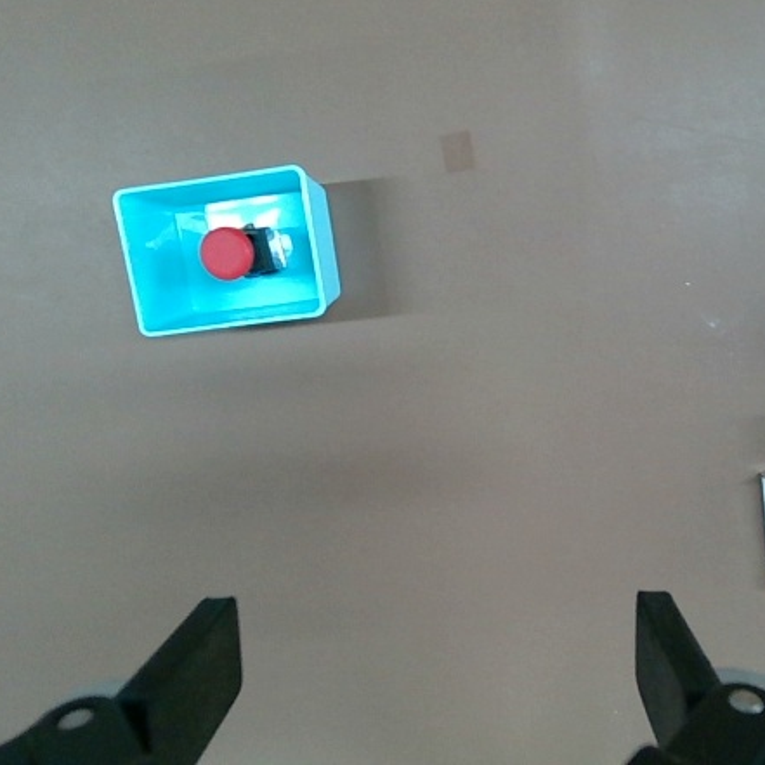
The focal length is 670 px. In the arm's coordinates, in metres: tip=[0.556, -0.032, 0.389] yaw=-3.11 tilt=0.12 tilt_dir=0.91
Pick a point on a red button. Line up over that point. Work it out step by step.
Red button: at (226, 245)
Spot straight below the gripper: (507, 345)
Error right in the picture ≈ -0.199 m
Error up in the picture ≈ 0.087 m
Picture right, in the arm's axes = (cos(yaw), sin(yaw)) = (cos(-3.11), sin(-3.11)) = (-1.000, -0.032)
Picture up, in the arm's axes = (-sin(yaw), cos(yaw)) = (0.032, -1.000)
Move = error right × picture right + error up × picture up = -0.199 × (-1.000, -0.032) + 0.087 × (0.032, -1.000) = (0.202, -0.081) m
Goal = tip + move = (0.556, -0.032) + (0.202, -0.081) = (0.758, -0.113) m
Distance to move = √(0.202² + (-0.081)²) = 0.218 m
Lined up already (within 0.02 m)? 0.218 ≥ 0.02, so no
